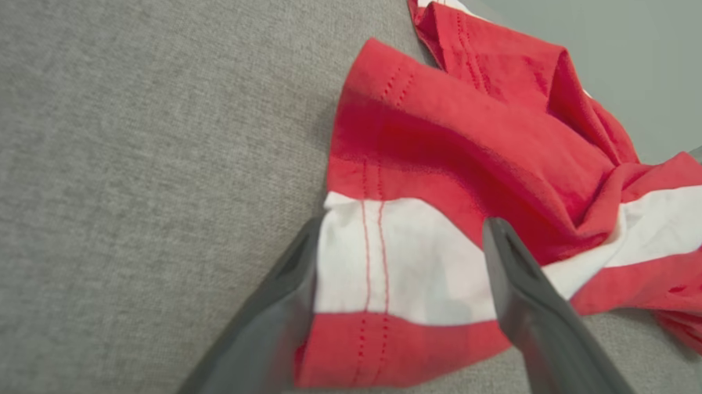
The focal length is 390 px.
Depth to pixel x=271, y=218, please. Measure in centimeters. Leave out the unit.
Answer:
11.5
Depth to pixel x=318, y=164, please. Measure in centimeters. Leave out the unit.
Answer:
13.2
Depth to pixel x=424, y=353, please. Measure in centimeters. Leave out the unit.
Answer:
9.4
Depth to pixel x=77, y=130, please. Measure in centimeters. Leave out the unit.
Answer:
10.0
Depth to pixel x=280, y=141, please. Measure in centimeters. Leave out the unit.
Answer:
12.8
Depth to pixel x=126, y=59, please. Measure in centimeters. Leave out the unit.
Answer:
11.6
